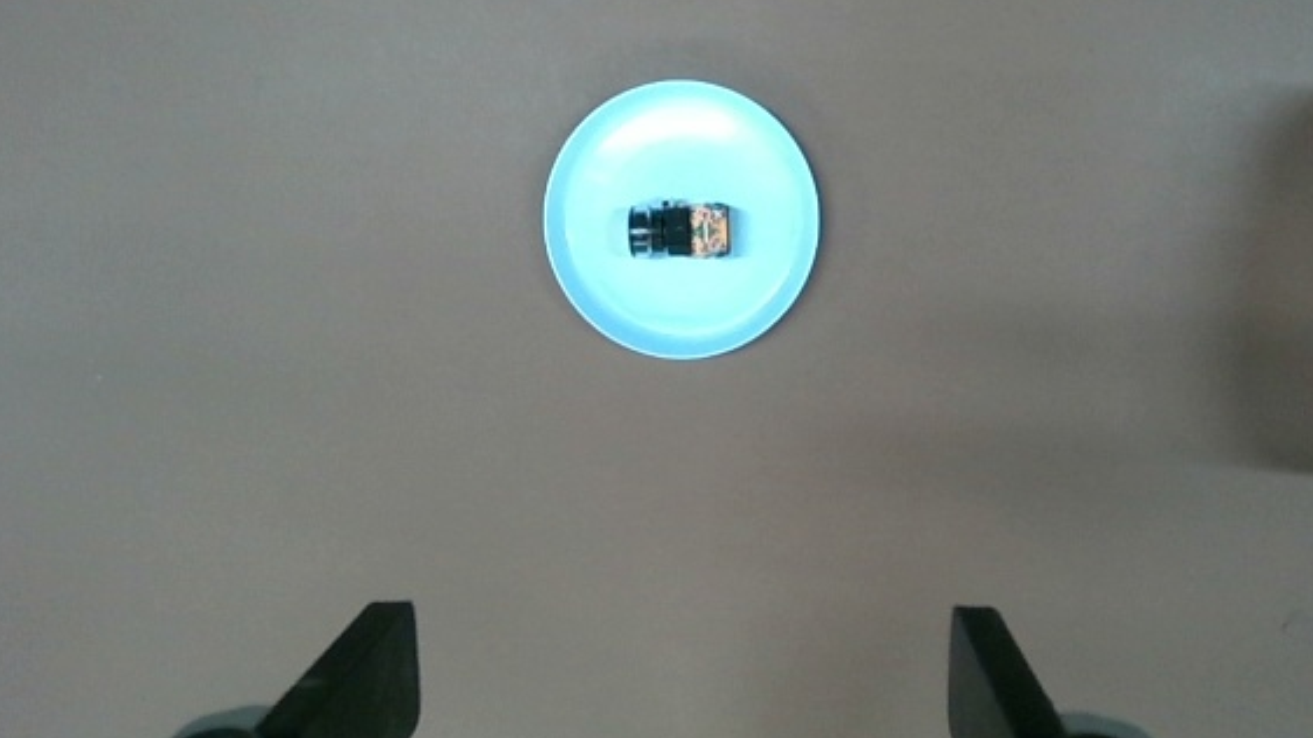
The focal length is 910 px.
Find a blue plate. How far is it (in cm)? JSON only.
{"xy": [695, 141], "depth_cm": 61.2}
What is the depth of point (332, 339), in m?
0.657
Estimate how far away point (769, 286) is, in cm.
62.2
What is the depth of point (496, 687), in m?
0.688
